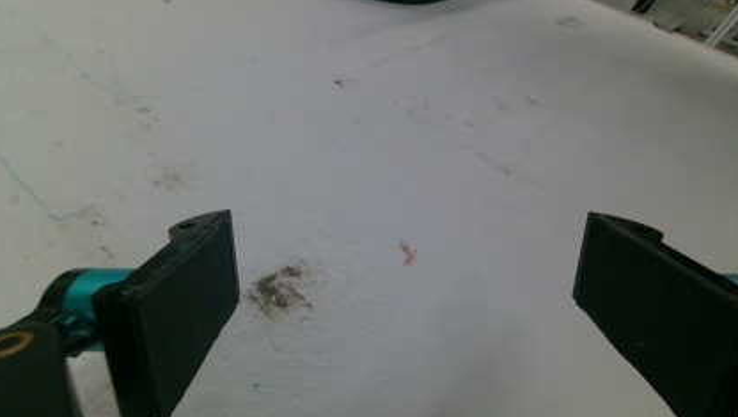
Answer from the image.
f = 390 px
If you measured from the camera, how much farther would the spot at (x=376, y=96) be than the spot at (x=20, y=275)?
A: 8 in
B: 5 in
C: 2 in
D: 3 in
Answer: B: 5 in
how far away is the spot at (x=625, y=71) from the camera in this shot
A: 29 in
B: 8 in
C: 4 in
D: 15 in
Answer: D: 15 in
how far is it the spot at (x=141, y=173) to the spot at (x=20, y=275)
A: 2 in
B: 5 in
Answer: A: 2 in
